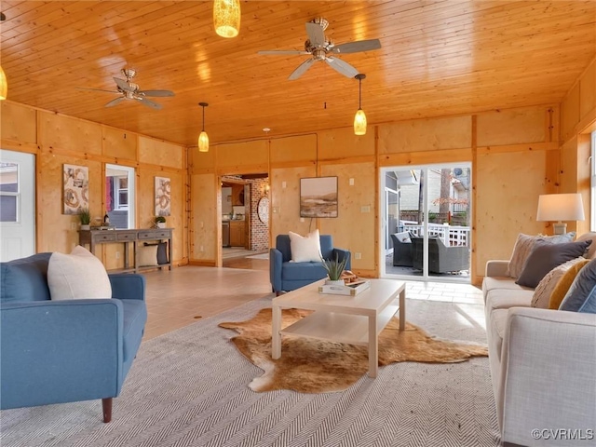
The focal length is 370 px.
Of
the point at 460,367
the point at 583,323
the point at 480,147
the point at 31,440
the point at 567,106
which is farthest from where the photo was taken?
the point at 480,147

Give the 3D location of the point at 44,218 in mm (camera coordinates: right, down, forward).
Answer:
(-4073, -82, 5871)

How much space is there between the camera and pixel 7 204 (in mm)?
5469

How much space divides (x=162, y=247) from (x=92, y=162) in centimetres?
212

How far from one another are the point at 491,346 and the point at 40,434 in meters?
2.57

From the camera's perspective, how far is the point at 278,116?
248 inches

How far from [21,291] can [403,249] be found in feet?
20.2

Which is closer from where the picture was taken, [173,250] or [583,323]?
[583,323]

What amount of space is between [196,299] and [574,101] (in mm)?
5626

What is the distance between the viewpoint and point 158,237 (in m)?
7.54

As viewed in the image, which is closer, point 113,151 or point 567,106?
point 567,106

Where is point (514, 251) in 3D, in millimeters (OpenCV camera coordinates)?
(2171, 285, 3668)

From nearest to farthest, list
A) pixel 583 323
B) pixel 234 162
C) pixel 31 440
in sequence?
pixel 583 323
pixel 31 440
pixel 234 162

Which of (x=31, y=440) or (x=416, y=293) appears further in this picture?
(x=416, y=293)

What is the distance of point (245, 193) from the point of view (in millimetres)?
13031

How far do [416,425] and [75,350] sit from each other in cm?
177

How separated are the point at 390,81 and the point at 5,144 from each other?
553 cm

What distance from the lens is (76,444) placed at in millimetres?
1739

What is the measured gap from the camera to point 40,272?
2.15 m

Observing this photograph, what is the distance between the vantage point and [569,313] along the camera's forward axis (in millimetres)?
1556

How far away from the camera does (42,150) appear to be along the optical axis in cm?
582

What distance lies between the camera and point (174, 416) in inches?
78.3

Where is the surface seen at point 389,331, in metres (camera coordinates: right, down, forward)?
(0.85, 1.01, 3.39)
